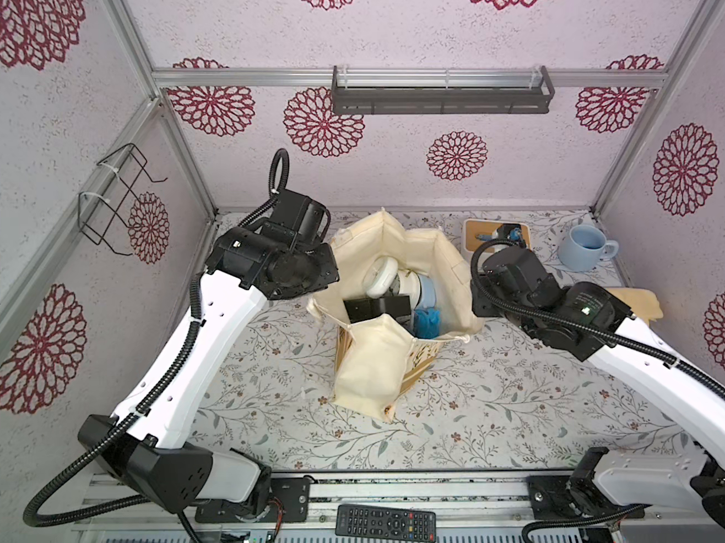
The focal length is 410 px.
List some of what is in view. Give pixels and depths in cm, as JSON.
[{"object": "black remote control", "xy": [411, 525], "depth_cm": 71.9}]
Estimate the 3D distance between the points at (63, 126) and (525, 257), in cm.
79.0
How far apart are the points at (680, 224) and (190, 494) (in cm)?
107.3
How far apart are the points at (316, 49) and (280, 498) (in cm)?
91.8
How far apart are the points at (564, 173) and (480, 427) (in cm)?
74.7
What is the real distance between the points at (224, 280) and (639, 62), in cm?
101.4
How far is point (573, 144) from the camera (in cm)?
112.1
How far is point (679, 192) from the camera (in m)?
0.954
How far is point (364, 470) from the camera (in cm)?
79.5
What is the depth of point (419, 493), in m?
0.766
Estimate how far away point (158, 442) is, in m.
0.389
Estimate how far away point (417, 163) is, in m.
1.161
